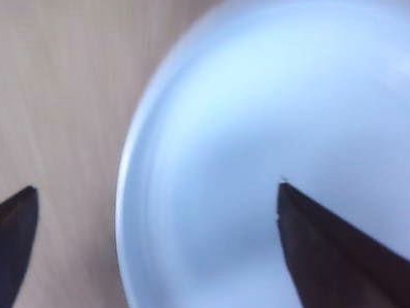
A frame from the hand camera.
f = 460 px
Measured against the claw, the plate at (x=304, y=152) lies right.
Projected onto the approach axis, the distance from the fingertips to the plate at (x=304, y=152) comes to 8.8 centimetres.
